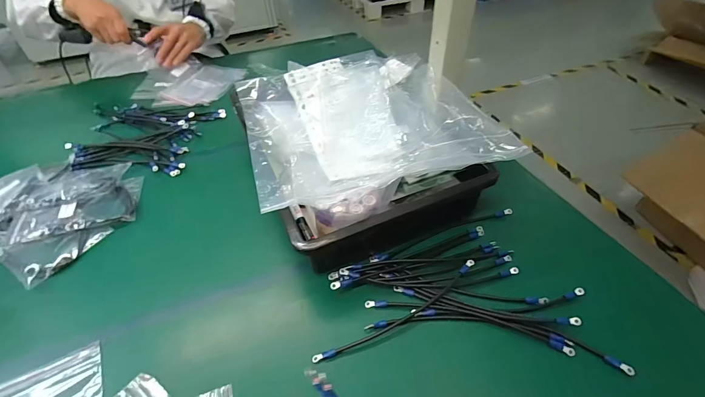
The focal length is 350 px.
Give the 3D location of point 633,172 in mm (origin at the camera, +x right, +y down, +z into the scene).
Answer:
(1371, -126, 1713)

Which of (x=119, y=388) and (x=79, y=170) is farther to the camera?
(x=79, y=170)

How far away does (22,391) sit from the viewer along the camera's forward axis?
0.369 meters

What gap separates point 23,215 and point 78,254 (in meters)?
0.125

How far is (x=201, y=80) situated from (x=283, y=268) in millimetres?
610

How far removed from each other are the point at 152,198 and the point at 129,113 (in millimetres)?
310

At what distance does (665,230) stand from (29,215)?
6.042 ft

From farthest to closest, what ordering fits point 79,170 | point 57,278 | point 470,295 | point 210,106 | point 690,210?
point 690,210, point 210,106, point 79,170, point 57,278, point 470,295

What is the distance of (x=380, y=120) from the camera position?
51.3cm

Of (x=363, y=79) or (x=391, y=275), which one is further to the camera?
(x=363, y=79)

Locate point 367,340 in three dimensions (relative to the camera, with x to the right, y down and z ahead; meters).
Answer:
(0.017, 0.159, 0.394)

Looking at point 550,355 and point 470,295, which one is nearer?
point 550,355

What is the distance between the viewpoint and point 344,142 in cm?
52.3

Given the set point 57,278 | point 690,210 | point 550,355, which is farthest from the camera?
point 690,210

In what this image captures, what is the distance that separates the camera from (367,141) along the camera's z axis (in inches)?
19.89

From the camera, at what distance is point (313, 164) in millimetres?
516

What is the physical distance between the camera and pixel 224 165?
0.637m

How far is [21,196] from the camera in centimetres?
54.9

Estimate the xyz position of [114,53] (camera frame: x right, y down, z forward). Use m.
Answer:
(-0.659, -0.402, 0.975)

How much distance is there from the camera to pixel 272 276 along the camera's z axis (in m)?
0.478

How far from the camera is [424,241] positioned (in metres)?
0.488

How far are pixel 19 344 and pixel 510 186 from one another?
0.694 m

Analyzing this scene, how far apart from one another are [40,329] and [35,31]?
780 millimetres
